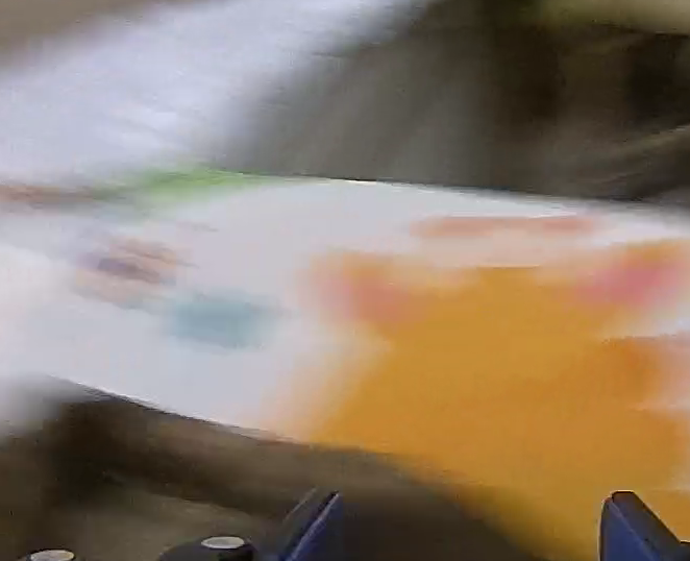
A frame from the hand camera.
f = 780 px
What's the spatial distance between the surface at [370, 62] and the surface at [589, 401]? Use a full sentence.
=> The surface at [589, 401] lies at a distance from the surface at [370, 62] of about 92.9 centimetres.
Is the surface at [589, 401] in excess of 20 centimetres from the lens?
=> yes
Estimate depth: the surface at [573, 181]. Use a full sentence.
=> In camera coordinates, the surface at [573, 181] has a depth of 149.9 centimetres.
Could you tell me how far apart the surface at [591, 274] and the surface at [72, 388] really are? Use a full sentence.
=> As the crow flies, the surface at [591, 274] to the surface at [72, 388] is 27.3 centimetres.
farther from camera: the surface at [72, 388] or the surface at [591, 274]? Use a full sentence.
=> Of the two, the surface at [72, 388] and the surface at [591, 274], the farther is the surface at [72, 388].
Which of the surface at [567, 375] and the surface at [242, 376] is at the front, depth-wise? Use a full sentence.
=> Between the surface at [567, 375] and the surface at [242, 376], the lens is nearest to the surface at [567, 375].
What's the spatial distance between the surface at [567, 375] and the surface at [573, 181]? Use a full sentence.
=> The actual distance between the surface at [567, 375] and the surface at [573, 181] is close to 128.5 centimetres.
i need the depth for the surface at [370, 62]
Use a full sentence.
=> The estimated depth of the surface at [370, 62] from the camera is 112.6 centimetres.
